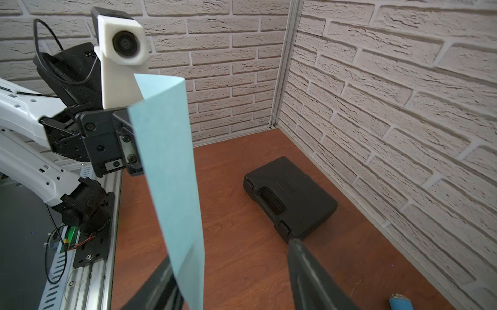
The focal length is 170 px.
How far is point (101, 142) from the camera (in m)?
0.179
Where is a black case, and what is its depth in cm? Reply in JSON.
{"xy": [297, 204], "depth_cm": 49.0}
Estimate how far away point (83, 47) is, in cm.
18.3
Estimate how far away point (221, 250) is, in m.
0.462
